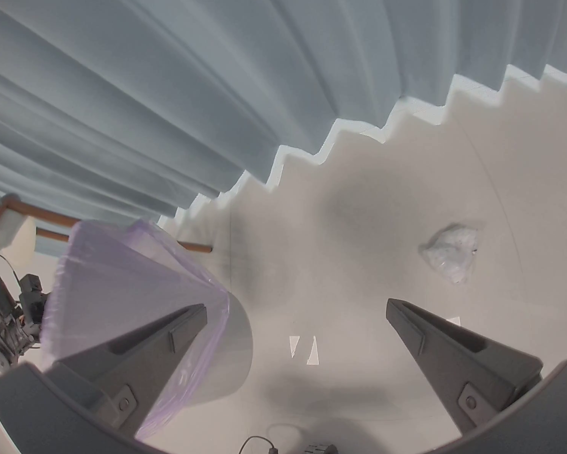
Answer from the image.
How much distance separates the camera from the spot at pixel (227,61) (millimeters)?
290
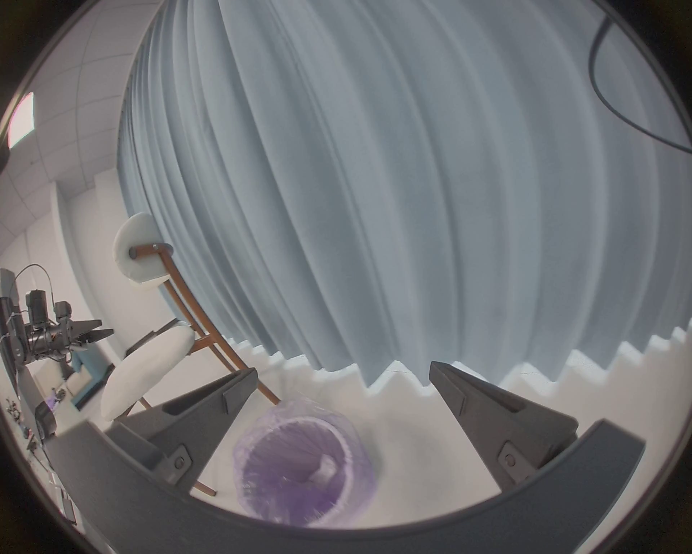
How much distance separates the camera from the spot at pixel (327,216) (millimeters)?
428
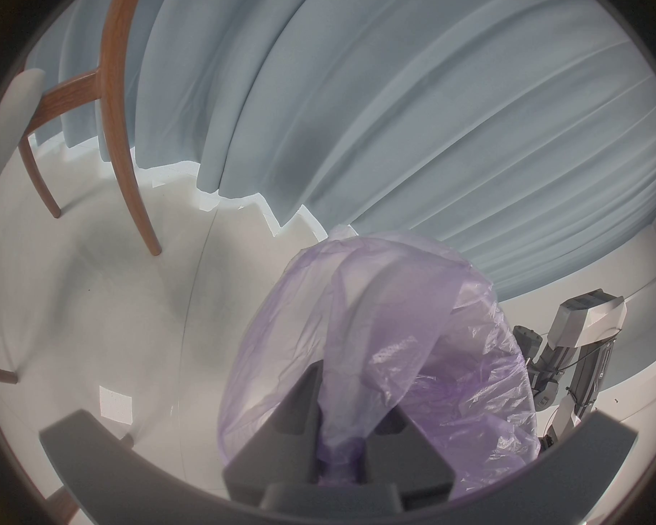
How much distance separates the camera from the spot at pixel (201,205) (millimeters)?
459
